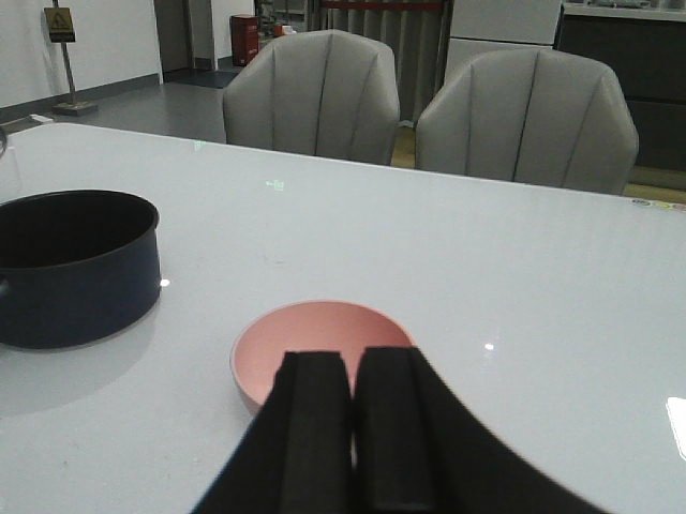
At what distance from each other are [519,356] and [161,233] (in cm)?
45.1

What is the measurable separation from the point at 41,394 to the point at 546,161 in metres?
1.138

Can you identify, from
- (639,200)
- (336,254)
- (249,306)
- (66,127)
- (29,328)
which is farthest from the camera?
(66,127)

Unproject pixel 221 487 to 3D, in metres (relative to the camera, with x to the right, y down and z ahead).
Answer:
(-0.016, 0.033, 0.071)

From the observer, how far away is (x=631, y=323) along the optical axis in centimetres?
53.5

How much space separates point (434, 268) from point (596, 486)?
303 mm

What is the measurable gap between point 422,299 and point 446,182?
375 millimetres

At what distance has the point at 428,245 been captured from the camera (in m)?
0.677

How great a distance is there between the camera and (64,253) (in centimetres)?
57.0

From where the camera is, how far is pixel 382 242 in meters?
0.678

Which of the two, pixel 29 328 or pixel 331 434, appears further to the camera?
pixel 29 328

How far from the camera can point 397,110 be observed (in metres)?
1.269

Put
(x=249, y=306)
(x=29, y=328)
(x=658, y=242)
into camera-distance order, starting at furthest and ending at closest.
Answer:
(x=658, y=242) → (x=249, y=306) → (x=29, y=328)

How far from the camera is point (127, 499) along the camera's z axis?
1.103 feet

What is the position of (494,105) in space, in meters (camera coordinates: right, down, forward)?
(0.367, -0.330, 1.259)

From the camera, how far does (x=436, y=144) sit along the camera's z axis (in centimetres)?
123.5

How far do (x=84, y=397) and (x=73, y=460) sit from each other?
0.063m

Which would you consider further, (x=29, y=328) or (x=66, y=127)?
(x=66, y=127)

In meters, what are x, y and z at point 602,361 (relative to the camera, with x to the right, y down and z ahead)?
(0.237, 0.105, 0.480)

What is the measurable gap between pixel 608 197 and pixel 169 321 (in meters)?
0.699

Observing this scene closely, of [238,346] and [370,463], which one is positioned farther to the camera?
[238,346]

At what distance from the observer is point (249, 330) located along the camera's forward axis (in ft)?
1.322

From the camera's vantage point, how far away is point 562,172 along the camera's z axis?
1.226m
